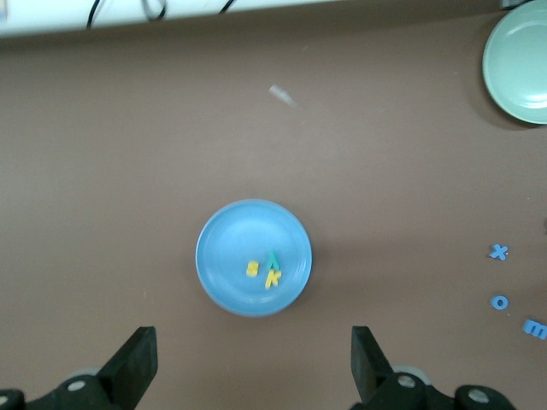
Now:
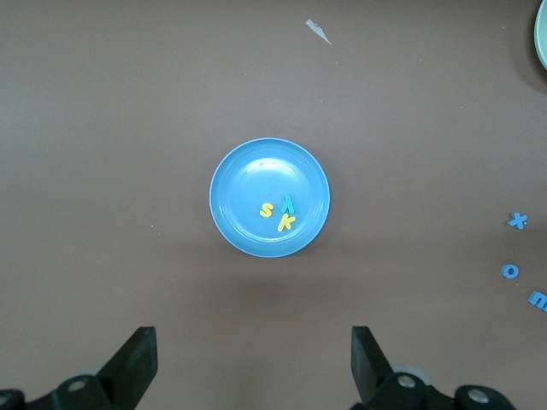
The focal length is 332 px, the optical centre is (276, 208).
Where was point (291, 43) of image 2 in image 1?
[258, 108]
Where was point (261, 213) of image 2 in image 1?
[248, 271]
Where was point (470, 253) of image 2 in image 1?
[457, 288]
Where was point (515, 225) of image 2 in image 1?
[497, 257]
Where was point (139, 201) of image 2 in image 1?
[130, 271]
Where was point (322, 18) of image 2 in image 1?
[285, 82]
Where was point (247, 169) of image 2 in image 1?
[230, 231]
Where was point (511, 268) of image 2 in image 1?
[500, 299]
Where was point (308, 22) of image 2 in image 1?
[272, 88]
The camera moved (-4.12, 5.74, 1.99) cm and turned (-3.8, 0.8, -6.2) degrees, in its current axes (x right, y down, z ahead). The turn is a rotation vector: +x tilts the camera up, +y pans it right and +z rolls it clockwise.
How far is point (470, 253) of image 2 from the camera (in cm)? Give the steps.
In image 1: (457, 288)
Lens distortion: small
Without the rotation = (457, 288) rotated by (3.8, -0.8, 6.2) degrees = (440, 283)
Shift in x = 440 - 470 = -30 px
Pixels from centre = 440 - 276 = 164 px
Depth = (focal length · move right - pixels from centre · move ahead) / shift = (332 · (-4.12) - 164 · 1.99) / (-30) = (-1367.84 - 326.36) / (-30) = -1694.2 / (-30) = 56.5 cm
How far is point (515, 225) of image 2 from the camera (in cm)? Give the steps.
In image 1: (497, 257)
Lens distortion: small
Without the rotation = (497, 257) rotated by (3.8, -0.8, 6.2) degrees = (483, 257)
Shift in x = 483 - 515 = -32 px
Pixels from centre = 483 - 276 = 207 px
Depth = (focal length · move right - pixels from centre · move ahead) / shift = (332 · (-4.12) - 207 · 1.99) / (-32) = (-1367.84 - 411.93) / (-32) = -1779.77 / (-32) = 55.6 cm
